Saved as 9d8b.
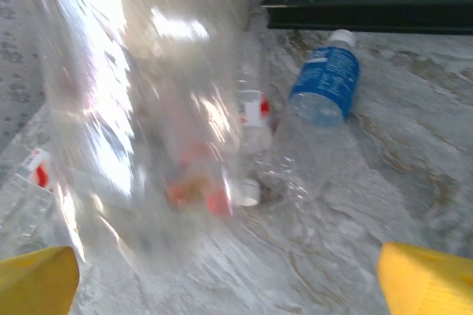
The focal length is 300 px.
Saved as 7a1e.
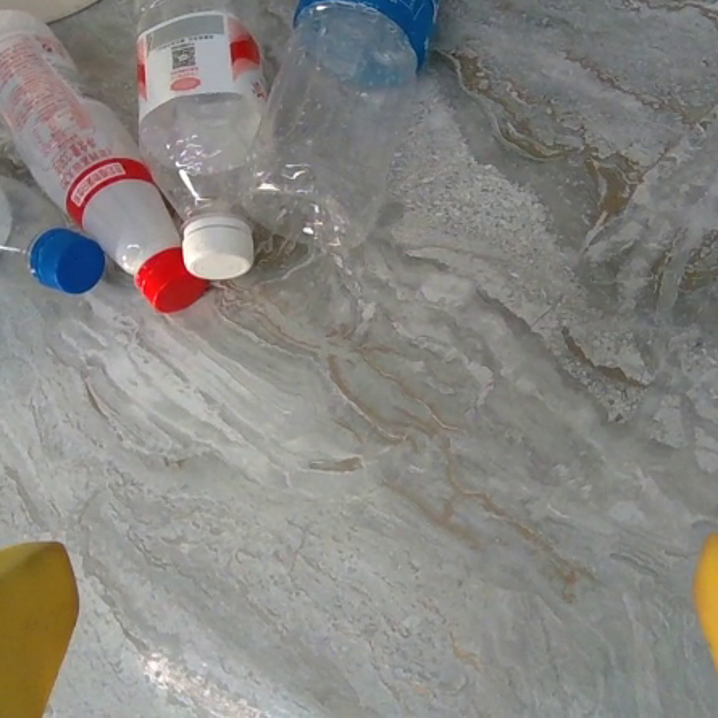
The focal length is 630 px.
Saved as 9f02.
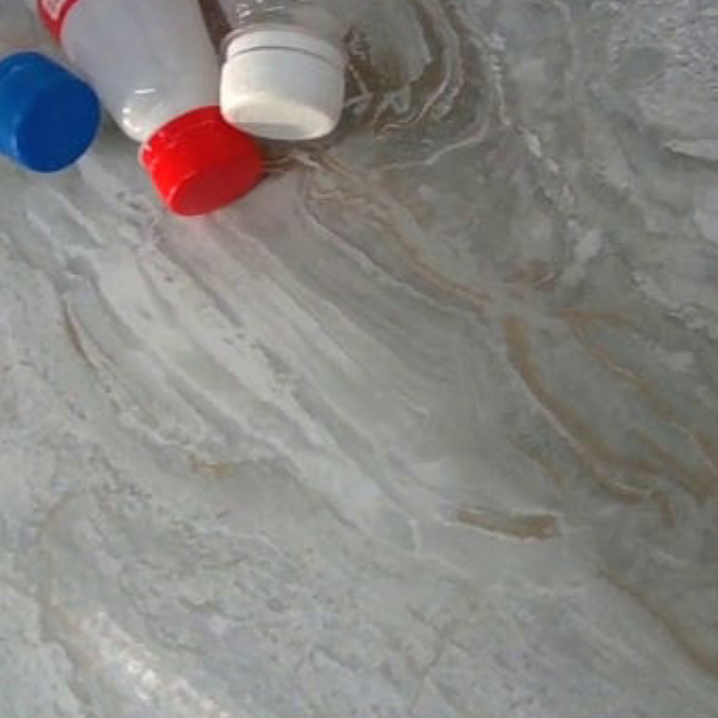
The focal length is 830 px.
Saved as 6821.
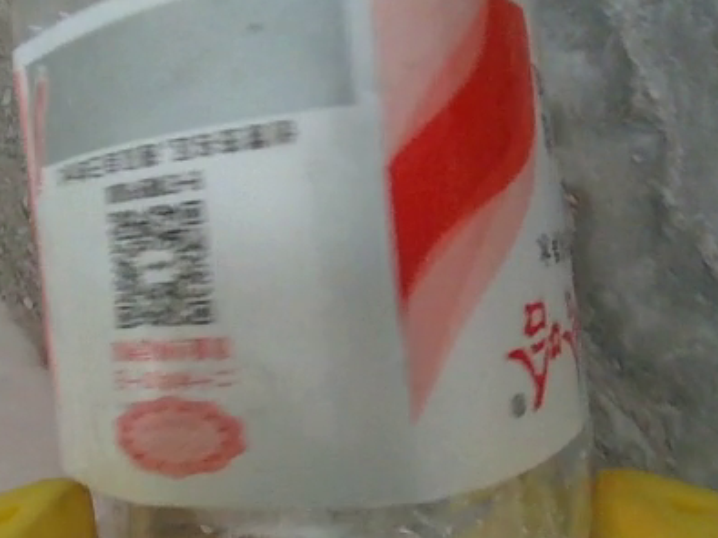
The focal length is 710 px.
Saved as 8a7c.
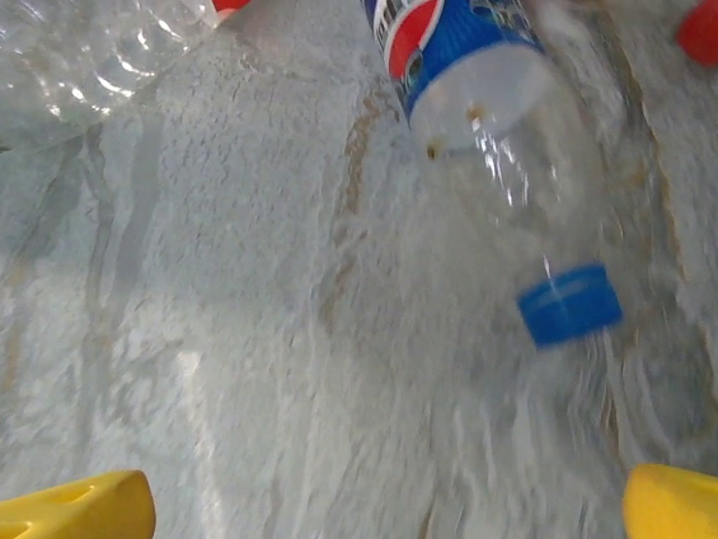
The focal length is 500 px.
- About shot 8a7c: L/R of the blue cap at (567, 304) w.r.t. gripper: right
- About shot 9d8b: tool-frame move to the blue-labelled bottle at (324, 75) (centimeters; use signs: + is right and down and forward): 10.3, -0.3, 24.3
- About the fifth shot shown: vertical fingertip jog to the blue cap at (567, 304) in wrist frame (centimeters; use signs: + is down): -0.7
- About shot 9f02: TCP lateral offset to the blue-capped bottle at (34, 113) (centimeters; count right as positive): -8.8
